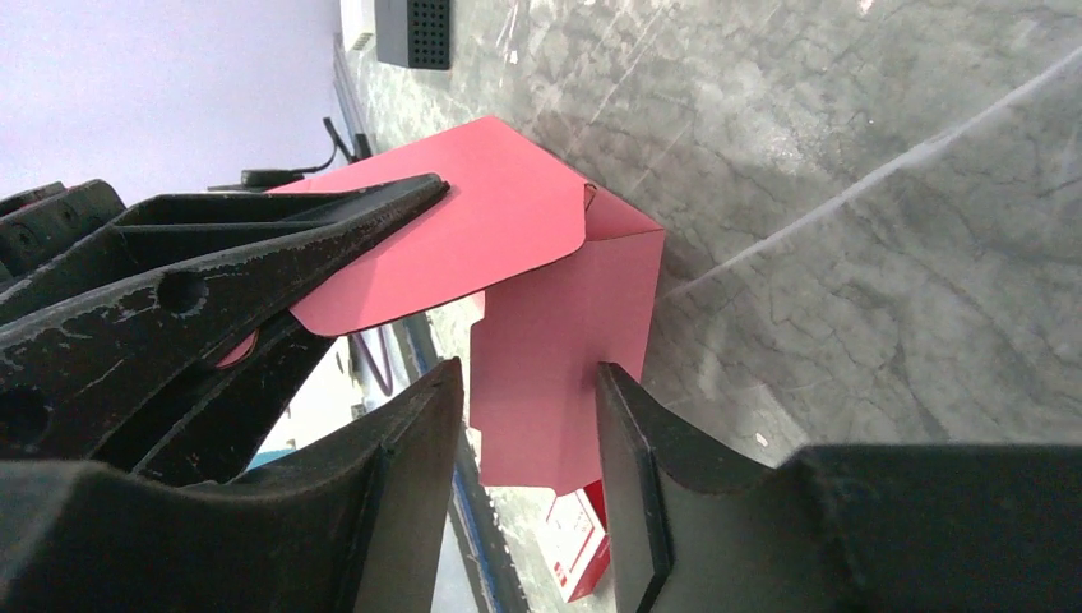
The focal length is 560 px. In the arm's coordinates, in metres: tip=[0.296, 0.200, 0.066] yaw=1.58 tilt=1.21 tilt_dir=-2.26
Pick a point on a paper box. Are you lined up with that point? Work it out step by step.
Paper box: pixel (573, 535)
Going straight down, the gripper lands at: (633, 356)
Offset right in the picture ≈ -0.052 m
Offset up in the picture ≈ -0.097 m
Picture right, in the arm's axes = (cos(yaw), sin(yaw)) = (cos(1.58), sin(1.58)) = (-0.009, 1.000)
Picture up, in the arm's axes = (-sin(yaw), cos(yaw)) = (-1.000, -0.009)
Move = offset right × picture right + offset up × picture up = -0.052 × (-0.009, 1.000) + (-0.097) × (-1.000, -0.009) = (0.097, -0.051) m
Goal = tip + move = (0.296, 0.200) + (0.097, -0.051) = (0.393, 0.149) m
Length of the move = √(0.097² + (-0.051)²) = 0.110 m
Lined up (within 0.02 m)? 0.110 ≥ 0.02, so no
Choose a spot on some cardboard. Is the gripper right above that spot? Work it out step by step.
Cardboard: pixel (531, 236)
Going straight down, the gripper lands at: (633, 356)
Offset right in the picture ≈ 0.010 m (as if seen from straight overhead; perspective puts the point's pixel left of the landing spot)
Offset up in the picture ≈ 0.037 m
Picture right, in the arm's axes = (cos(yaw), sin(yaw)) = (cos(1.58), sin(1.58)) = (-0.009, 1.000)
Picture up, in the arm's axes = (-sin(yaw), cos(yaw)) = (-1.000, -0.009)
Move = offset right × picture right + offset up × picture up = 0.010 × (-0.009, 1.000) + 0.037 × (-1.000, -0.009) = (-0.037, 0.010) m
Goal = tip + move = (0.296, 0.200) + (-0.037, 0.010) = (0.259, 0.210) m
Length of the move = √((-0.037)² + 0.010²) = 0.038 m
Lined up (within 0.02 m)? 0.038 ≥ 0.02, so no
